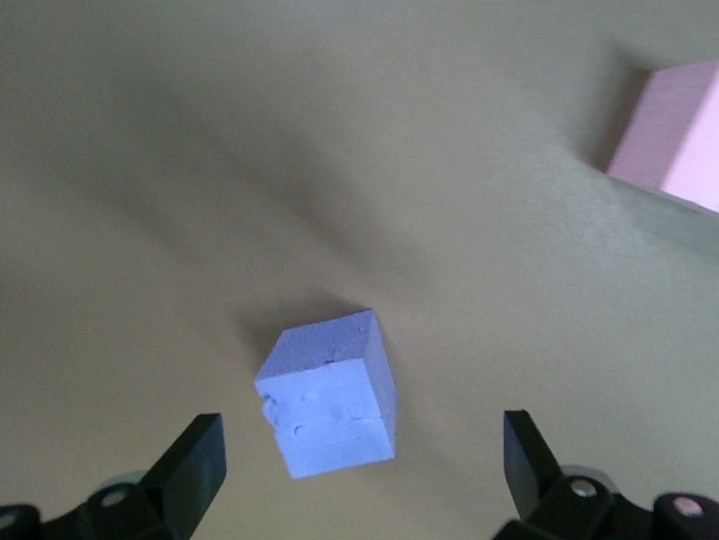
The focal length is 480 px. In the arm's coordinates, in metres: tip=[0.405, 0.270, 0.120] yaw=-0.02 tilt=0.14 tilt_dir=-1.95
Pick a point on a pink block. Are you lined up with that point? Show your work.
Pink block: pixel (703, 143)
Where the gripper would land: (386, 293)
Error right in the image ≈ 0.141 m
Error up in the image ≈ 0.090 m
Image right, in the arm's axes = (cos(yaw), sin(yaw)) = (cos(-0.02), sin(-0.02)) = (1.000, -0.020)
Image up, in the arm's axes = (-sin(yaw), cos(yaw)) = (0.020, 1.000)
Move = error right × image right + error up × image up = 0.141 × (1.000, -0.020) + 0.090 × (0.020, 1.000) = (0.143, 0.087) m
Goal = tip + move = (0.405, 0.270) + (0.143, 0.087) = (0.548, 0.357) m
Length of the move = √(0.143² + 0.087²) = 0.167 m
Lined up (within 0.02 m)? 0.167 ≥ 0.02, so no
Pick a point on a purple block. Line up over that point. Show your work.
Purple block: pixel (323, 383)
Where the gripper would land: (386, 293)
Error right in the image ≈ -0.028 m
Error up in the image ≈ -0.027 m
Image right, in the arm's axes = (cos(yaw), sin(yaw)) = (cos(-0.02), sin(-0.02)) = (1.000, -0.020)
Image up, in the arm's axes = (-sin(yaw), cos(yaw)) = (0.020, 1.000)
Move = error right × image right + error up × image up = -0.028 × (1.000, -0.020) + (-0.027) × (0.020, 1.000) = (-0.029, -0.026) m
Goal = tip + move = (0.405, 0.270) + (-0.029, -0.026) = (0.376, 0.244) m
Length of the move = √((-0.029)² + (-0.026)²) = 0.039 m
Lined up already (within 0.02 m)? 0.039 ≥ 0.02, so no
